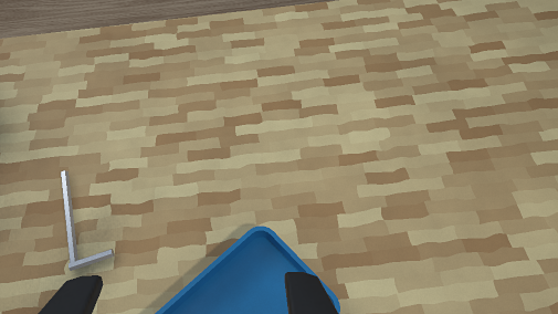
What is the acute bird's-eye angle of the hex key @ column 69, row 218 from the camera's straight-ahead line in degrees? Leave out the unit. 21
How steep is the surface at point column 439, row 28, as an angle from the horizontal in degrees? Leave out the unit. 0
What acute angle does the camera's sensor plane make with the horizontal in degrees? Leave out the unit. 29
